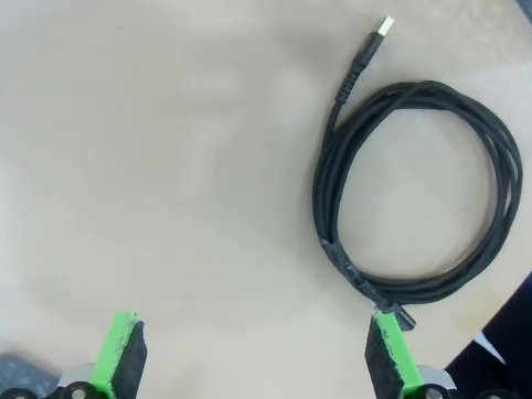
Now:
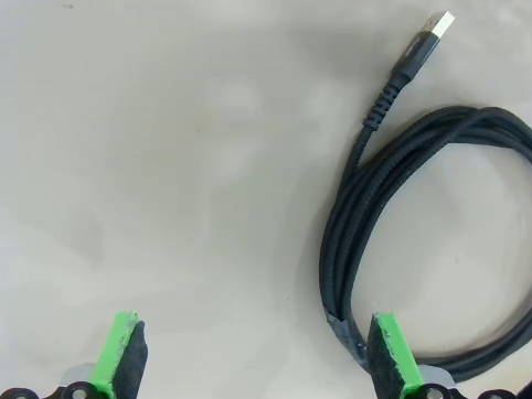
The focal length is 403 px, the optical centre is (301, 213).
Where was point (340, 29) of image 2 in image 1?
[314, 34]
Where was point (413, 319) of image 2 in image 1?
[387, 247]
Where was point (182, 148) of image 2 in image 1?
[209, 124]
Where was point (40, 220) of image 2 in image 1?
[100, 187]
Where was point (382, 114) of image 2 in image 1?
[348, 92]
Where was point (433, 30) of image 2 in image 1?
[379, 30]
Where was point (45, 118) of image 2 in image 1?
[105, 109]
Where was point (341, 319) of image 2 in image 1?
[331, 242]
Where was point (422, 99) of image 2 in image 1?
[375, 79]
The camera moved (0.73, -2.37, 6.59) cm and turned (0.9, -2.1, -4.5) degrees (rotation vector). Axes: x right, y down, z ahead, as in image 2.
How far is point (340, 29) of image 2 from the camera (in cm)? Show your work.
In image 1: (314, 34)
Lens distortion: too large to triangulate
Depth by eye ~ 14.6 cm
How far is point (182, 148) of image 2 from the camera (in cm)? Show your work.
In image 1: (209, 124)
Lens distortion: small
Corrected for the turn = (209, 124) rotated by (-0.9, 2.1, 4.5) degrees = (232, 125)
Disparity in x = 232 - 182 = 50 px
Pixels from centre = 232 - 301 = -69 px
Depth = (focal length * move right - pixels from centre * move ahead) / disparity = (403 * 0.73 - (-69) * 6.59) / 50 = (294.19 - (-454.71)) / 50 = 748.9 / 50 = 15.0 cm
